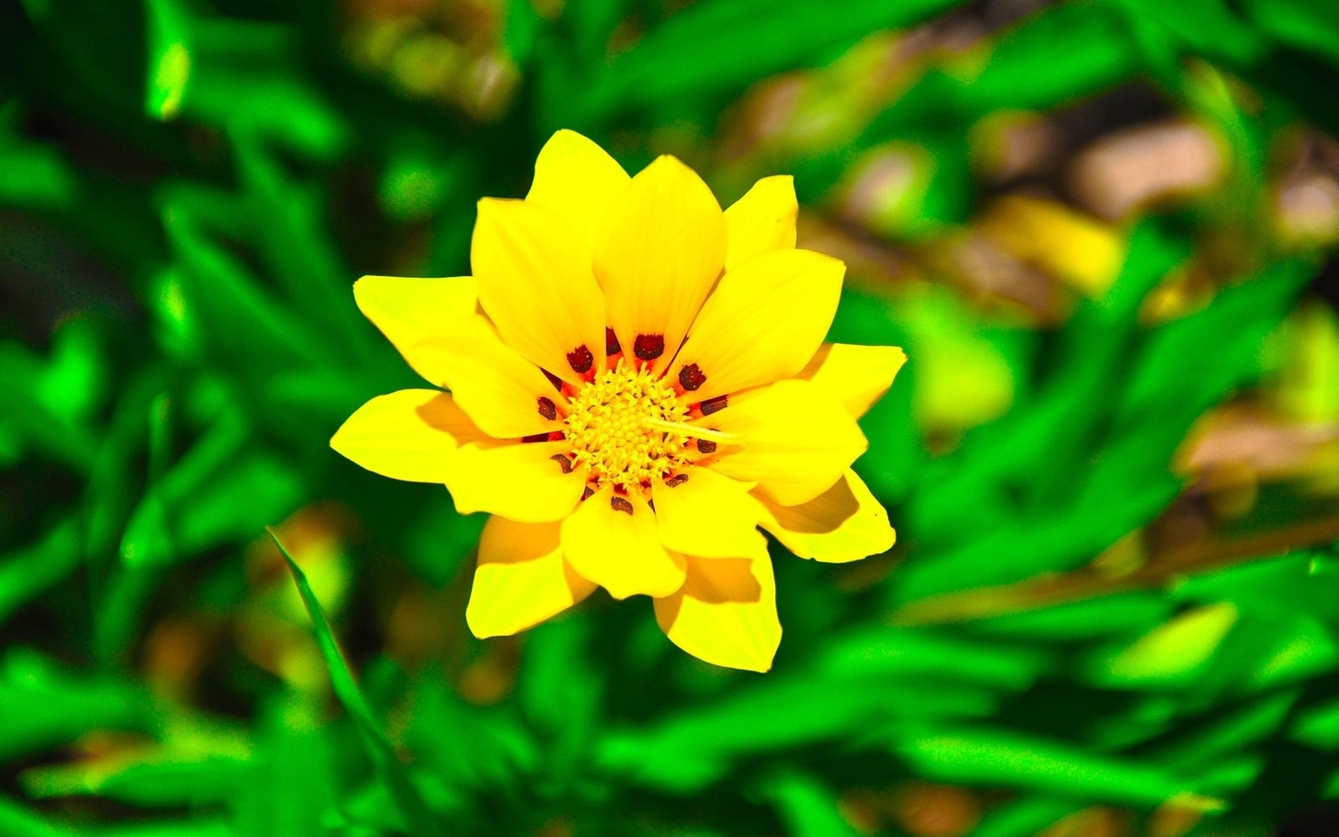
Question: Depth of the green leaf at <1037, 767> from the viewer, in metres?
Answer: 0.268 metres

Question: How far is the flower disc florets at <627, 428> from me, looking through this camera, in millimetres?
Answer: 225 millimetres

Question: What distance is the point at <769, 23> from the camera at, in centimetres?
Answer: 28.4 centimetres

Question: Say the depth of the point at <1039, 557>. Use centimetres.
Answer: 27.0 centimetres

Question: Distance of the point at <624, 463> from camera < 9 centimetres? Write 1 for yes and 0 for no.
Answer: 0

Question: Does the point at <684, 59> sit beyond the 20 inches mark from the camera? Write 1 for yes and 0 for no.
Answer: 0

